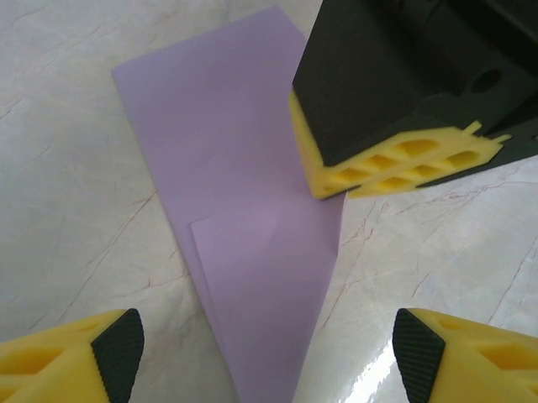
[request] For alignment with the purple paper near <204, 98>, is a left correction of the hand required?
[reply] Yep
[request] What's the depth of the purple paper near <204, 98> in this frame?
[reply] About 7.2 inches
[request] Vertical misalignment, gripper frame, to the purple paper near <204, 98>: how much and which way?
[reply] Up 1.7 inches
